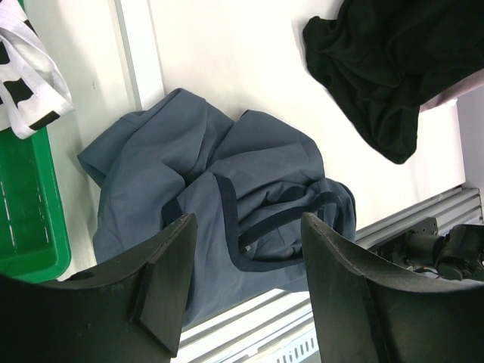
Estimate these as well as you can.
**Side of the green tray at pixel (34,242) with respect to the end effector: left or right?**
left

**How far in front of the tool tip does the green tray at pixel (34,242) sit along the tool axis, ignoring sideways offset? [meters]**
0.057

